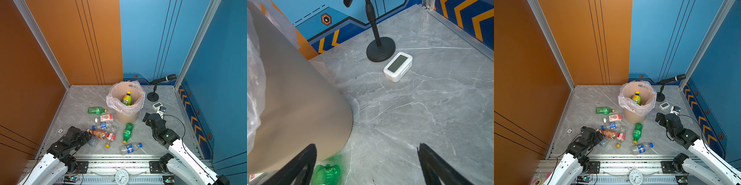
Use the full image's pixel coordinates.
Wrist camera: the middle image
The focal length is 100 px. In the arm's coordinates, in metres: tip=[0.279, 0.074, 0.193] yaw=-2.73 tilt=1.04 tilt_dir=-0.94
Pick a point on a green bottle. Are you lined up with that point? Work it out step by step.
Green bottle: pixel (326, 174)
Where the gripper would land if lowered straight down: (393, 152)
Offset right in the image: about -0.142 m
Offset up in the image: about -0.038 m
Image right, in the arm's axes = (cos(yaw), sin(yaw)) = (cos(-2.73), sin(-2.73)) = (-0.916, -0.400)
Image up, in the arm's axes = (-sin(yaw), cos(yaw)) = (0.400, -0.916)
Move = offset right * image right + offset up * image up = -0.142 * (-0.916, -0.400) + (-0.038) * (0.400, -0.916) = (0.115, 0.092) m
New position = tip + move = (0.279, 0.074) + (0.115, 0.092) = (0.394, 0.166) m
Distance to move = sqrt(0.115^2 + 0.092^2) = 0.147 m
Lined up (within 0.02 m)? 0.147 >= 0.02, so no
